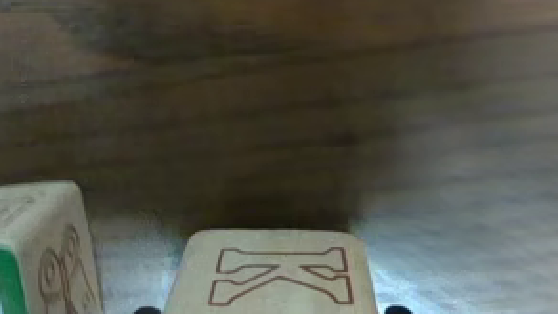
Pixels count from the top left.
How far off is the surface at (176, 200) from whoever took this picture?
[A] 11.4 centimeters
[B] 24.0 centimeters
A
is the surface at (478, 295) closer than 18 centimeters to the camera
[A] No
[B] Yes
B
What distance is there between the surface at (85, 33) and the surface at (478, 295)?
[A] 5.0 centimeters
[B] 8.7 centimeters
B
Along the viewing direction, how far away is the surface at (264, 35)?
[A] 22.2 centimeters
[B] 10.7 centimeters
B
